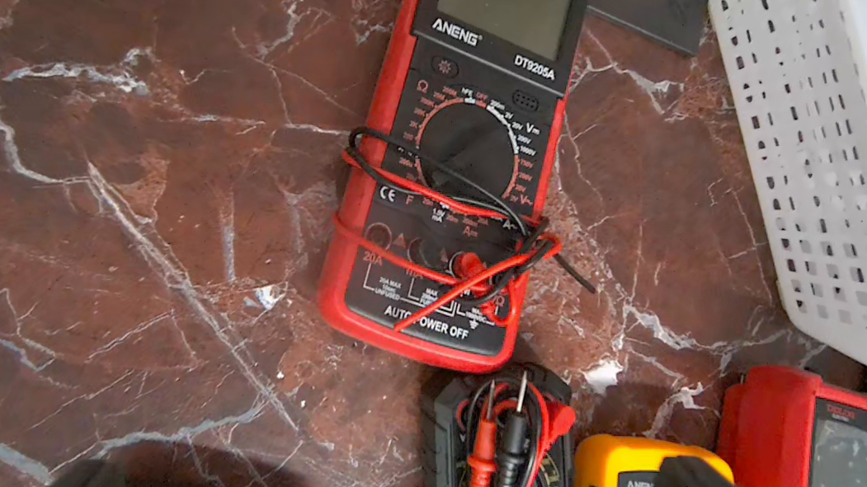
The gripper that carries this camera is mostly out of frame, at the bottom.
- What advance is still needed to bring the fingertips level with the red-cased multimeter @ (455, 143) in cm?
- approx. 15.7 centimetres
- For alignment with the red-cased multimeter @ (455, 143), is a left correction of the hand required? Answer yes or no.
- no
